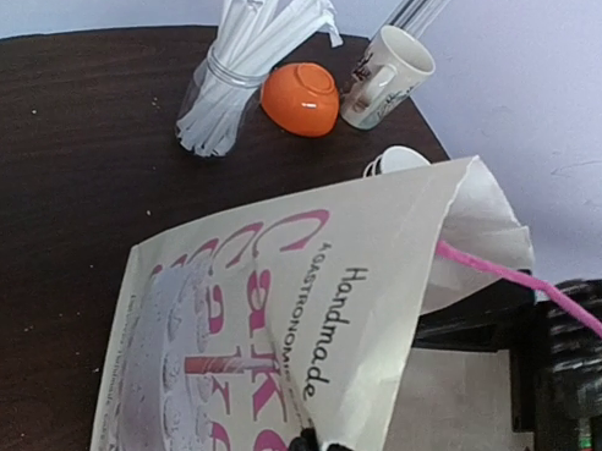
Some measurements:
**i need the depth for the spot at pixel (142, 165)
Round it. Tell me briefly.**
0.41 meters or so.

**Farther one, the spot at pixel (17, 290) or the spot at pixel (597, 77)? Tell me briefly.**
Looks like the spot at pixel (597, 77).

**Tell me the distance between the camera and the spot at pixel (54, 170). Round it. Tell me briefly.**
0.36 meters, roughly.

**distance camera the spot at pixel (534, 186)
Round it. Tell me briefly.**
Roughly 0.62 meters from the viewpoint.

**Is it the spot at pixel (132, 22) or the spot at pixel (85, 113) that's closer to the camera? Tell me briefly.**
The spot at pixel (85, 113), by the look of it.

